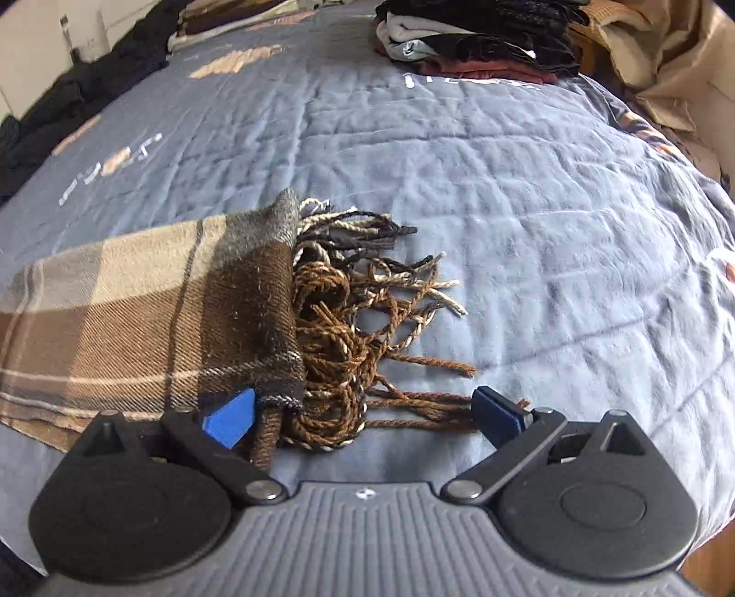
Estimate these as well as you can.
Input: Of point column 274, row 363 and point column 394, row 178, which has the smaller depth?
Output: point column 274, row 363
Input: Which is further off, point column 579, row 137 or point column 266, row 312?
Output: point column 579, row 137
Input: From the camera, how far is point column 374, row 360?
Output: 16.3 centimetres
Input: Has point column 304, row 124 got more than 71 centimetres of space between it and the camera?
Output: no
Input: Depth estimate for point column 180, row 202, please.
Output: 29.9 centimetres
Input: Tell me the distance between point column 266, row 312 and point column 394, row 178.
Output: 15.3 centimetres
